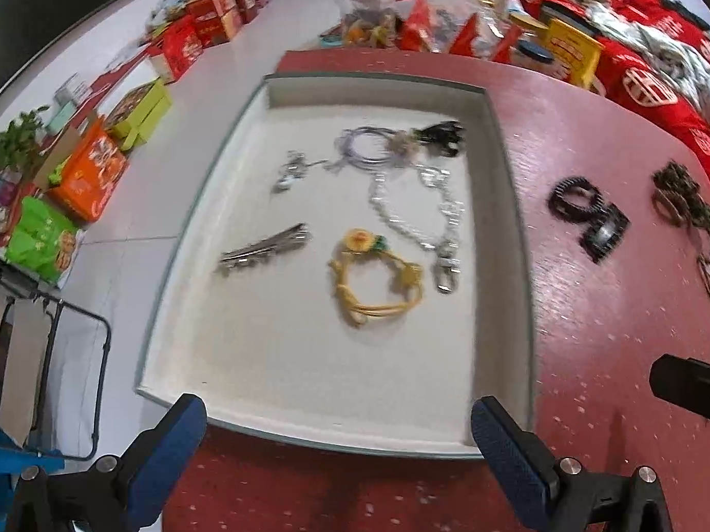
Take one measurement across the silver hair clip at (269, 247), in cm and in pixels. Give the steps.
Real size ≈ 6.7 cm
Edge pixels: (218, 268), (309, 232)
Size in the image = sqrt((309 - 218)^2 + (268 - 232)^2) = 98 px
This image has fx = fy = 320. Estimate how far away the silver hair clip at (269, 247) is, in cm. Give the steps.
Distance = focal length * real size / size in the image = 320 * 6.7 / 98 = 21.9 cm
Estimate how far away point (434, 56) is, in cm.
29.7
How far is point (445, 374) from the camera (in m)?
0.169
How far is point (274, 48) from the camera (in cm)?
139.0
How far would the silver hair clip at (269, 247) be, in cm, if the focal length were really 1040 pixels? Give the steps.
Distance = focal length * real size / size in the image = 1040 * 6.7 / 98 = 71.1 cm
